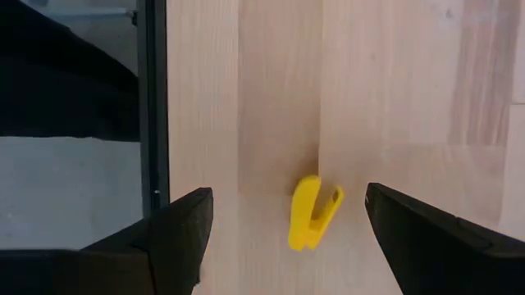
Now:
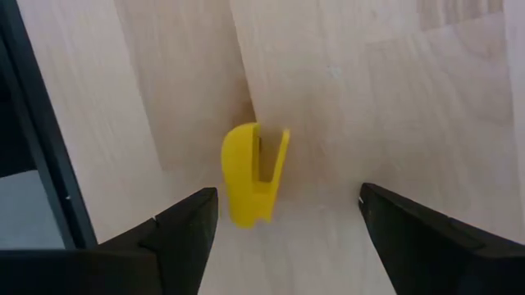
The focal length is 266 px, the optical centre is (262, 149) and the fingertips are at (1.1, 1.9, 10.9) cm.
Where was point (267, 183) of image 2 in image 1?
[318, 222]
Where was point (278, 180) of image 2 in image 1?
[327, 223]
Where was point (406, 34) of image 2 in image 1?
[438, 144]
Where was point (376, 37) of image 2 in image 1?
[417, 140]
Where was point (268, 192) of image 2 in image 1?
[319, 230]
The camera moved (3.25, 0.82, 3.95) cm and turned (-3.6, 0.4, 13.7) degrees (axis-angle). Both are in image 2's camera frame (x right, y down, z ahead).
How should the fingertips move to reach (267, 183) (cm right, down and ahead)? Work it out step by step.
In image 1: (318, 222)
Lens distortion: small
Without the rotation = (318, 222) rotated by (3.6, -0.4, -13.7) degrees = (329, 190)
Shift in x = 329 − 267 = 62 px
Pixels from centre = 329 − 262 = 67 px
Depth = (focal length × move right − pixels from centre × move ahead) / shift = (266 × 3.25 − 67 × 3.95) / 62 = (864.5 − 264.65) / 62 = 599.85 / 62 = 9.7 cm
Right of the camera = (x − centre x) × depth / focal length = (267 − 262) × 9.7 / 266 = 0.2 cm
Down from the camera = (y − centre y) × depth / focal length = (183 − 149) × 9.7 / 266 = 1.2 cm
From the fingertips = (right, down, depth) − fingertips = (0.2, 1.2, 9.7) − (1.1, 1.9, 10.9) = (-0.9, -0.7, -1.2) cm
Is that point where the fingertips would close? maybe
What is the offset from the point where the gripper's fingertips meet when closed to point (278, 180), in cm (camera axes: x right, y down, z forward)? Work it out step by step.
In image 1: (327, 223)
Lens distortion: small
Without the rotation = (327, 223) rotated by (3.6, -0.4, -13.7) degrees = (338, 188)
Shift in x = 338 − 278 = 60 px
Pixels from centre = 338 − 262 = 76 px
Depth = (focal length × move right − pixels from centre × move ahead) / shift = (266 × 3.25 − 76 × 3.95) / 60 = (864.5 − 300.2) / 60 = 564.3 / 60 = 9.4 cm
Right of the camera = (x − centre x) × depth / focal length = (278 − 262) × 9.4 / 266 = 0.6 cm
Down from the camera = (y − centre y) × depth / focal length = (180 − 149) × 9.4 / 266 = 1.1 cm
From the fingertips = (right, down, depth) − fingertips = (0.6, 1.1, 9.4) − (1.1, 1.9, 10.9) = (-0.5, -0.8, -1.5) cm
Is that point where the fingertips would close? maybe
